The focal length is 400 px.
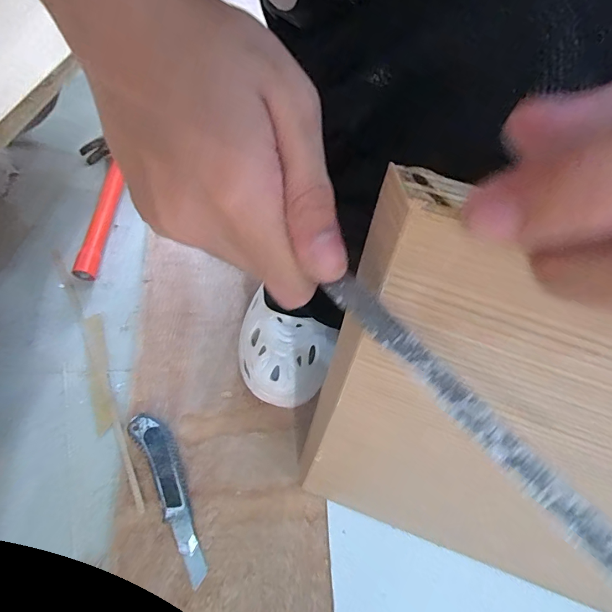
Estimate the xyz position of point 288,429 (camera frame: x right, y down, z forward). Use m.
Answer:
(-0.020, 0.142, 0.456)

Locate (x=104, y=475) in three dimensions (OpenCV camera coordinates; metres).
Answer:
(-0.225, 0.189, 0.445)

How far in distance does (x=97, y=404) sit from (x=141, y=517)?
5.73 inches

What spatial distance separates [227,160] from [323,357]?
0.359 m

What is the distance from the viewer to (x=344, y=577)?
393 millimetres

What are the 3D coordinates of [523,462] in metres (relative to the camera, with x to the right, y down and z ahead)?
(0.060, 0.043, 0.109)

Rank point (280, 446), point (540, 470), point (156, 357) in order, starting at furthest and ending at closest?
point (156, 357) → point (280, 446) → point (540, 470)

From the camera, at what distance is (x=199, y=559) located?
394mm

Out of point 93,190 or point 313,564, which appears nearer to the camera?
point 313,564

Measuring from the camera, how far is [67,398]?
486 mm

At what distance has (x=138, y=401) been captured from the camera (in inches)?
18.41

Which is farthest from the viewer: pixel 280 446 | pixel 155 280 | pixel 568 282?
pixel 155 280

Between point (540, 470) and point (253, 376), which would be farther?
point (253, 376)

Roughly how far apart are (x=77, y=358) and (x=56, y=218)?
242 mm

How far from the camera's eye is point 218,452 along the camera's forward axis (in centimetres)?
44.3

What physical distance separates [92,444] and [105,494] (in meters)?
0.060

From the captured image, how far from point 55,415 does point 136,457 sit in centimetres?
12.6

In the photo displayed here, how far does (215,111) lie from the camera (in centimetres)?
12.3

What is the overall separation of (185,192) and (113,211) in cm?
55.0

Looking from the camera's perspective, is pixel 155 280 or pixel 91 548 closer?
pixel 91 548

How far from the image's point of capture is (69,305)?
1.788 ft

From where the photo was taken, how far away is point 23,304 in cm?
53.8

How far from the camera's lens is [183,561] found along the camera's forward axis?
392mm
